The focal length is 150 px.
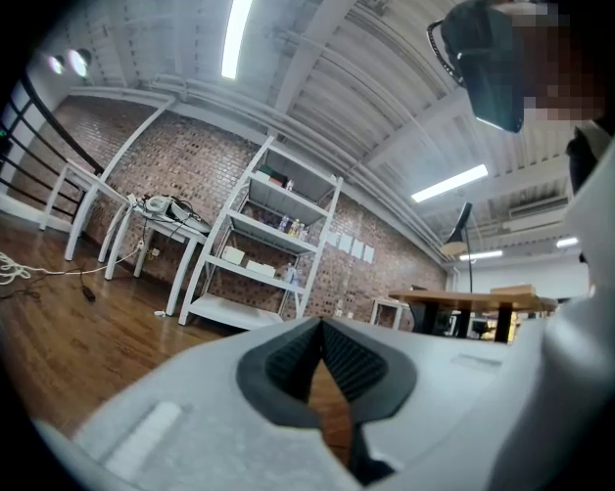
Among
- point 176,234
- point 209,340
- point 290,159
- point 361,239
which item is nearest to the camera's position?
point 209,340

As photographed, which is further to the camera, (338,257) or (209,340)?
(338,257)

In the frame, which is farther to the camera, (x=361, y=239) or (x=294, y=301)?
(x=361, y=239)

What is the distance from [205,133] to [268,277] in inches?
89.06

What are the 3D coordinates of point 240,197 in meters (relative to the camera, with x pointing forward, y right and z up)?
(1.740, -0.851, 0.613)

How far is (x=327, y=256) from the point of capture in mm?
2105

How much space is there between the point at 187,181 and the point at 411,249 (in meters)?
4.259

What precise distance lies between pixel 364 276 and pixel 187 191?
281.1 cm

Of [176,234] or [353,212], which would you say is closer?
[176,234]

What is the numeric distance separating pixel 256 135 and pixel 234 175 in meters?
0.815

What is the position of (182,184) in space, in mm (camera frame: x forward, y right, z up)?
(1452, -1551, 754)

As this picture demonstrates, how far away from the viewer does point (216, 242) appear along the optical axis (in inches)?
61.42

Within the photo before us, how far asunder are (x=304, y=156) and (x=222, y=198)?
58.12 inches

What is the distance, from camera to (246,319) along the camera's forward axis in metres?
1.148

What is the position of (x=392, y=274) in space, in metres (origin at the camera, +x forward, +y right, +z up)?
(2.587, 1.631, -0.562)

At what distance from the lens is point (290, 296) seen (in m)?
1.783

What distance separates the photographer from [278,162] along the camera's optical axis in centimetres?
156.2

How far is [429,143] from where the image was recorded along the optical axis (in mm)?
1422

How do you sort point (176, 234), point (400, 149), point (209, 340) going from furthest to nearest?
point (400, 149), point (176, 234), point (209, 340)

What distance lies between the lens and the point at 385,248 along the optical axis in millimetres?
2597

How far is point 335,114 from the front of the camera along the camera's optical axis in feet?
5.465

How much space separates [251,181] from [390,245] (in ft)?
8.624

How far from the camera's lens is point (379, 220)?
264.9 cm
